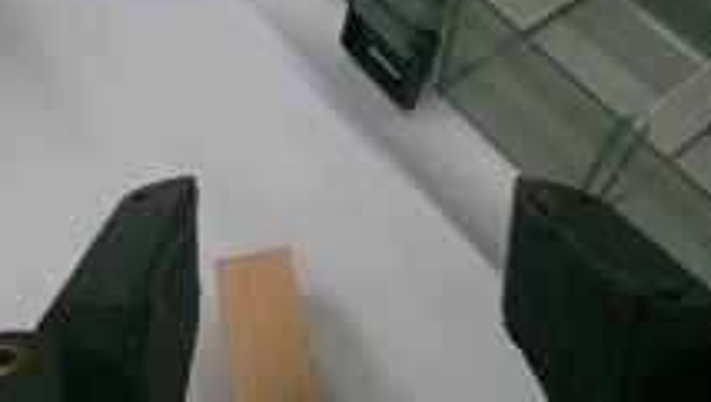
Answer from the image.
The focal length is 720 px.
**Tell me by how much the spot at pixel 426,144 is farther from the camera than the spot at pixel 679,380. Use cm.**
11.1

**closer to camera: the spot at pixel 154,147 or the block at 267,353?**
block at 267,353

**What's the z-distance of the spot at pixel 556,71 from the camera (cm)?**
14.1

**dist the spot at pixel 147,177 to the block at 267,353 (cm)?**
6.5

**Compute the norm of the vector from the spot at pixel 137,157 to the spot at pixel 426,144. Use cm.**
7.2

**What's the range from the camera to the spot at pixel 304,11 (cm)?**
20.1

